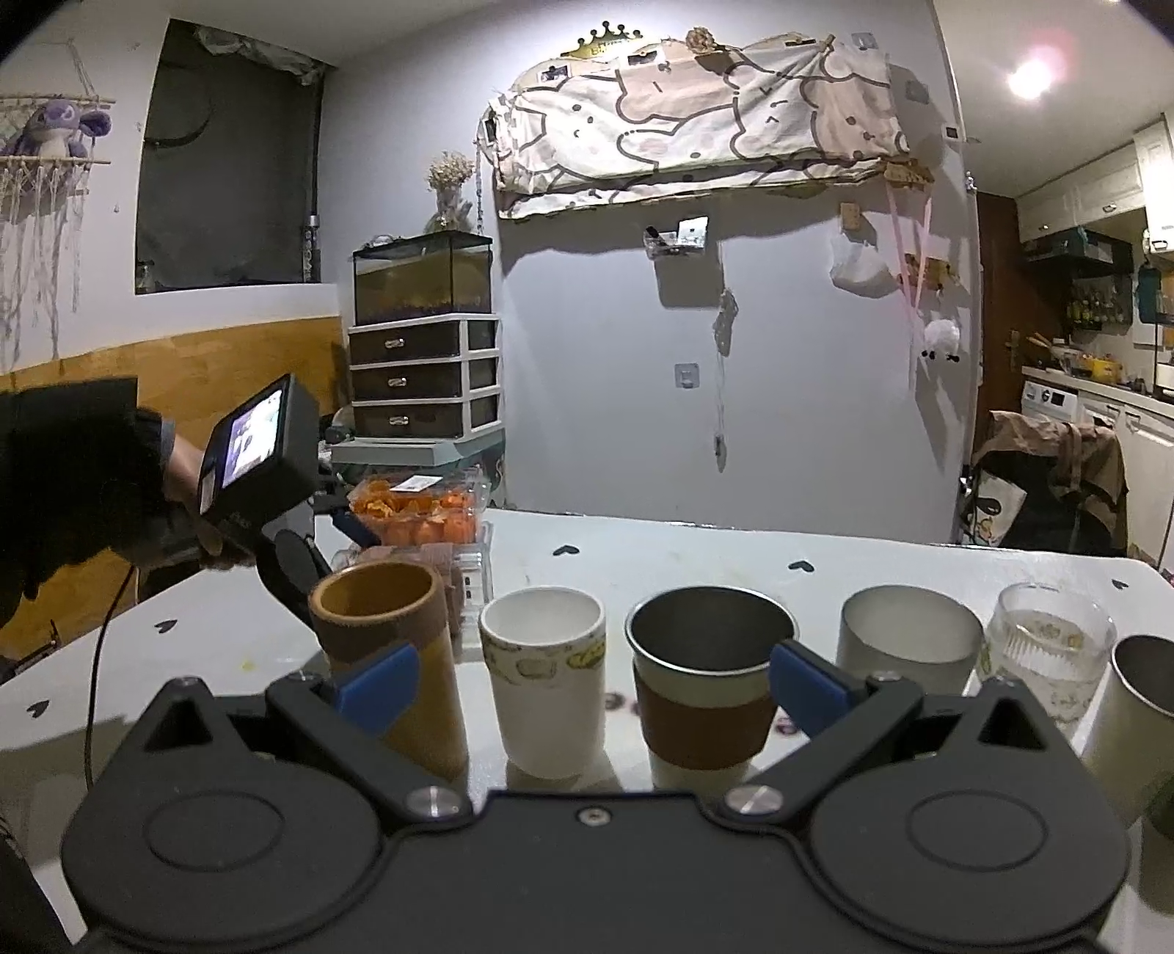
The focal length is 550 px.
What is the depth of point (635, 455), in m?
1.307
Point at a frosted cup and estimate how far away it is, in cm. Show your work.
Location: (544, 637)
Opposite edges: (492, 691), (603, 674)
Size in the image = √((603 - 492)² + (691 - 674)²) = 112 px
True size ≈ 5.8 cm
Depth = focal length × true size / size in the image = 550 × 5.8 / 112 = 28.5 cm
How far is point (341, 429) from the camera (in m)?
1.323
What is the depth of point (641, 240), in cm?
113.4
